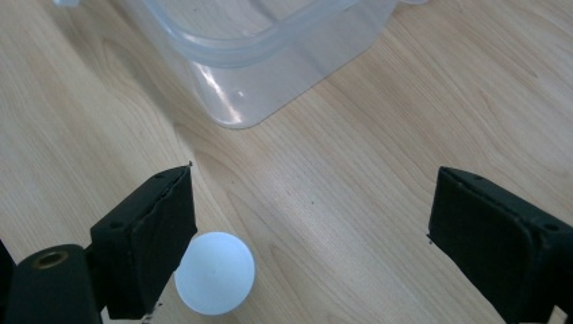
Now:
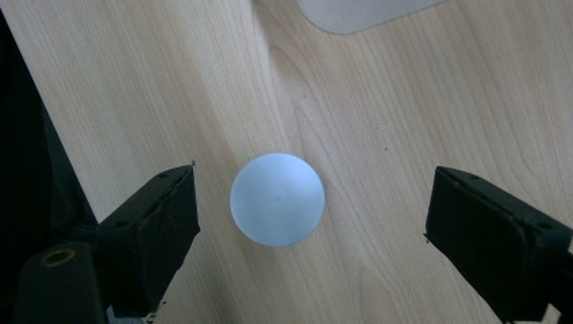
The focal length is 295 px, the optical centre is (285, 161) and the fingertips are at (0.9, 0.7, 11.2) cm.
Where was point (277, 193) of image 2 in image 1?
[213, 266]
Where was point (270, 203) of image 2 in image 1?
[209, 275]
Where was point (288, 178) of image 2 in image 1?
[219, 252]
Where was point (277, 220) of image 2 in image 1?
[217, 293]
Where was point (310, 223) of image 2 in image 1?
[243, 291]
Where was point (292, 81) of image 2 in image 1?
[220, 174]
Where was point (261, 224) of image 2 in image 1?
[203, 295]
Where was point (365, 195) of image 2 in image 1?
[308, 247]
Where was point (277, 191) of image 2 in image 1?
[213, 264]
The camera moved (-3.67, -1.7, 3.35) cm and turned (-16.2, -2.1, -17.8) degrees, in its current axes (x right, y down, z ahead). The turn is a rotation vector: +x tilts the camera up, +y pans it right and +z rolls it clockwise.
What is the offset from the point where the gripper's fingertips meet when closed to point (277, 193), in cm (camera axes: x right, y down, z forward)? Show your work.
Match in image 1: (213, 266)
Lens distortion: small
Without the rotation = (213, 266) rotated by (16.2, 2.1, 17.8) degrees = (213, 156)
Shift in x = 213 − 277 = -64 px
Pixels from centre = 213 − 285 = -72 px
Depth = (focal length × move right − pixels from centre × move ahead) / shift = (295 × (-3.67) − (-72) × 3.35) / (-64) = (-1082.65 − (-241.2)) / (-64) = -841.45 / (-64) = 13.1 cm
Right of the camera = (x − centre x) × depth / focal length = (277 − 285) × 13.1 / 295 = -0.4 cm
Down from the camera = (y − centre y) × depth / focal length = (193 − 161) × 13.1 / 295 = 1.4 cm
From the fingertips = (right, down, depth) − fingertips = (-0.4, 1.4, 13.1) − (0.9, 0.7, 11.2) = (-1.3, 0.7, 1.9) cm
Is that point where the fingertips would close? no
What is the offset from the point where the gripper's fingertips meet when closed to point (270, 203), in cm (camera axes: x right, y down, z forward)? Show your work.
Match in image 1: (209, 275)
Lens distortion: small
Without the rotation = (209, 275) rotated by (16.2, 2.1, 17.8) degrees = (207, 162)
Shift in x = 207 − 270 = -63 px
Pixels from centre = 207 − 285 = -78 px
Depth = (focal length × move right − pixels from centre × move ahead) / shift = (295 × (-3.67) − (-78) × 3.35) / (-63) = (-1082.65 − (-261.3)) / (-63) = -821.35 / (-63) = 13.0 cm
Right of the camera = (x − centre x) × depth / focal length = (270 − 285) × 13.0 / 295 = -0.7 cm
Down from the camera = (y − centre y) × depth / focal length = (203 − 161) × 13.0 / 295 = 1.9 cm
From the fingertips = (right, down, depth) − fingertips = (-0.7, 1.9, 13.0) − (0.9, 0.7, 11.2) = (-1.6, 1.2, 1.8) cm
Is that point where the fingertips would close? maybe
